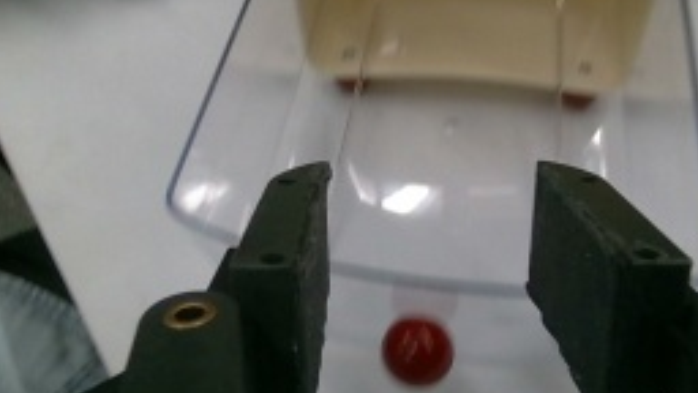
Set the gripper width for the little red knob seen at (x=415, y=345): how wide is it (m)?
0.017 metres
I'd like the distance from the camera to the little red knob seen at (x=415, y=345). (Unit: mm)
144 millimetres
